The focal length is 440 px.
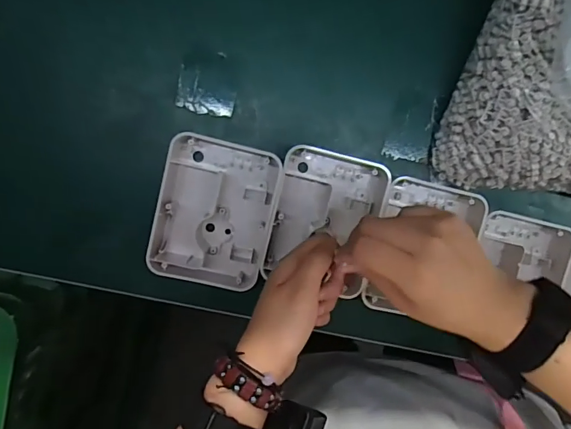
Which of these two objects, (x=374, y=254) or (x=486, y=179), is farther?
(x=486, y=179)

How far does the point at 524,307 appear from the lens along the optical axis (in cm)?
26.9

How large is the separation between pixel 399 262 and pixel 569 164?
22.2 cm

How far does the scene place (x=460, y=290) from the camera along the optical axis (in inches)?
10.25

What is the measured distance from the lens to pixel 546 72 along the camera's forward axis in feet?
1.096

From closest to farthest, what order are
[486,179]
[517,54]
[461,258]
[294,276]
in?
[461,258] < [294,276] < [517,54] < [486,179]

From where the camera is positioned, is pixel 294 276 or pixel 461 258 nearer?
pixel 461 258

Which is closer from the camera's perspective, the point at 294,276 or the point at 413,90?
the point at 294,276

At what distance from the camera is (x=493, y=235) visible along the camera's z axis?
436 mm

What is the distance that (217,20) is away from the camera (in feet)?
1.546

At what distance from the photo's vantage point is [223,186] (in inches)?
16.61

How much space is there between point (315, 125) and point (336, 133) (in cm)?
2.2

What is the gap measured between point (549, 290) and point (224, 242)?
27.8 cm

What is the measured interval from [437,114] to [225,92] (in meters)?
0.207

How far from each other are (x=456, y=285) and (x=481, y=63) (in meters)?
0.219

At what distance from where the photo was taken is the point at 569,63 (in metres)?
0.298

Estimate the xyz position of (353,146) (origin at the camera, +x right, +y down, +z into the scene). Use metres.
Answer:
(0.067, -0.067, 0.427)

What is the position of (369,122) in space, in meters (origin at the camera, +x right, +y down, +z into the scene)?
(0.084, -0.091, 0.429)

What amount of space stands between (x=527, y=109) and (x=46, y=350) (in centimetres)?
51.0

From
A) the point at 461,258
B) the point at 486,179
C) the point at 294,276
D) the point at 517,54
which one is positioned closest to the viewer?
the point at 461,258

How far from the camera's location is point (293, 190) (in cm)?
41.9

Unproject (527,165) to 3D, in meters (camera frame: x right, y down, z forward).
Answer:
(0.216, -0.044, 0.375)

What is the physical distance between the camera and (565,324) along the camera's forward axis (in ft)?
0.856
